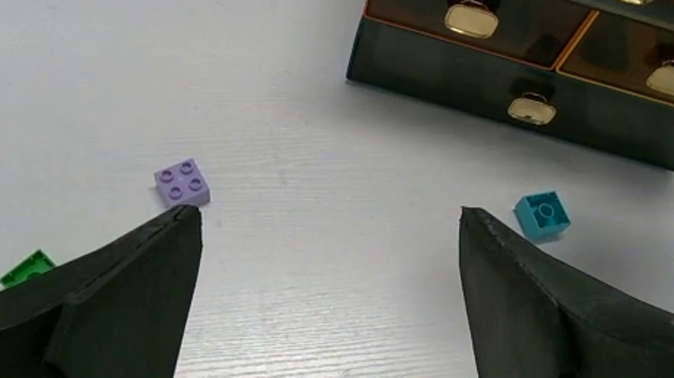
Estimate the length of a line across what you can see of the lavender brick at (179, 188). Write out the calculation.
Physical span ≈ 3.4 cm
Opposite edges: (161, 197), (204, 178)
Apparent span = √((204 - 161)² + (197 - 178)²) = 47 px
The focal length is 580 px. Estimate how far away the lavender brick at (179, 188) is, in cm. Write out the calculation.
Distance = focal length × physical span / apparent span = 580 × 3.4 / 47 = 42.0 cm
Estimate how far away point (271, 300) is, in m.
0.418
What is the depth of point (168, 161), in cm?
46.5
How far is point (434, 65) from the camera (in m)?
0.504
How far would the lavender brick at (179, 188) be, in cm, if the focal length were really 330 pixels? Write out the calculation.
Distance = focal length × physical span / apparent span = 330 × 3.4 / 47 = 23.9 cm
